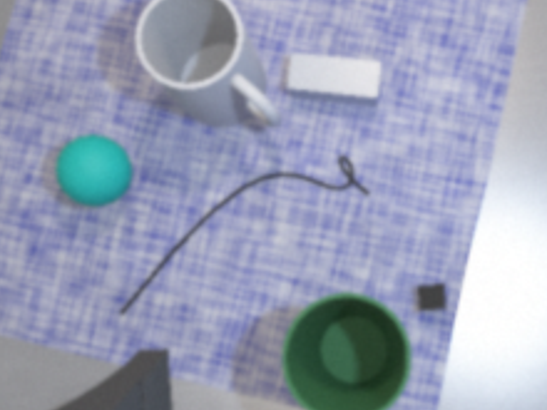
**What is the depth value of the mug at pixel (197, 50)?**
60.2 cm

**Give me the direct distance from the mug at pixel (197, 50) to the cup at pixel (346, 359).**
28.1 cm

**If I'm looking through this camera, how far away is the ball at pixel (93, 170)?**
54.8 cm

